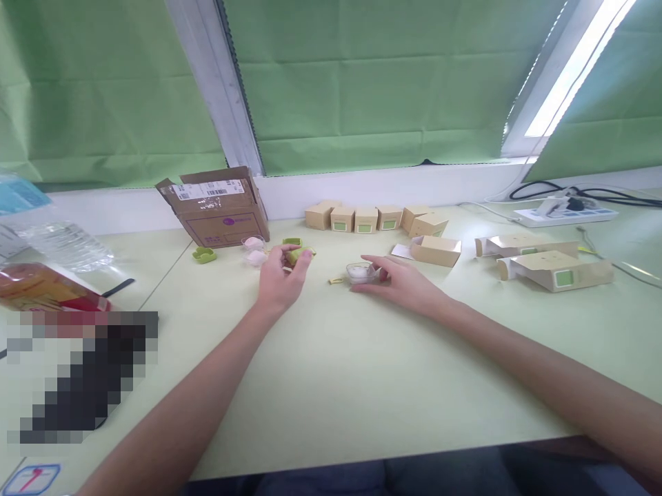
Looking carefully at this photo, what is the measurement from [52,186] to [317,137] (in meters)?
0.78

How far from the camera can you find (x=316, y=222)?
1.871 feet

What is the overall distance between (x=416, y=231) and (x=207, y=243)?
0.49 m

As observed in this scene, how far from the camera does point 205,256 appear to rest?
460 mm

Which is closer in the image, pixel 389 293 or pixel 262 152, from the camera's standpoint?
pixel 389 293

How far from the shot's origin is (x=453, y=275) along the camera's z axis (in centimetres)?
43.2

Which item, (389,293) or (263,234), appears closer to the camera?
(389,293)

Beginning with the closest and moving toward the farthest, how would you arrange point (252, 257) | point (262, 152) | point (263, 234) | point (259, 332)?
point (259, 332) < point (252, 257) < point (263, 234) < point (262, 152)

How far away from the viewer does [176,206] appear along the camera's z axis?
1.409ft

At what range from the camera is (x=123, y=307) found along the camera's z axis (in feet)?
1.20

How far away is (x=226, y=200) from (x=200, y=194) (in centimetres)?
5.0

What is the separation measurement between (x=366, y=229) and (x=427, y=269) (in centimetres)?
19.1

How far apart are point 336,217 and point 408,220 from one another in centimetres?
17.5

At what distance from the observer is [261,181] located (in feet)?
2.03

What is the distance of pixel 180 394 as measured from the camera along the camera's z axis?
0.691ft

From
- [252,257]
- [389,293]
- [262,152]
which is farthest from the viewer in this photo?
[262,152]

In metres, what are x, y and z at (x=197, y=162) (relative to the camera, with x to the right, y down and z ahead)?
(-0.385, -0.327, 0.607)

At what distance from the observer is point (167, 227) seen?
0.62m

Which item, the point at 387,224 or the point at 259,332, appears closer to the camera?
the point at 259,332

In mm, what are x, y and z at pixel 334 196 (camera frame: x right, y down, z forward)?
(10, -202, 645)

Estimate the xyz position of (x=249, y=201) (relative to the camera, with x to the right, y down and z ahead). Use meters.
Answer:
(-0.168, -0.127, 0.443)

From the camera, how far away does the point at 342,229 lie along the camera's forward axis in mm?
571

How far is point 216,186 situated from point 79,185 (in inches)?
21.01
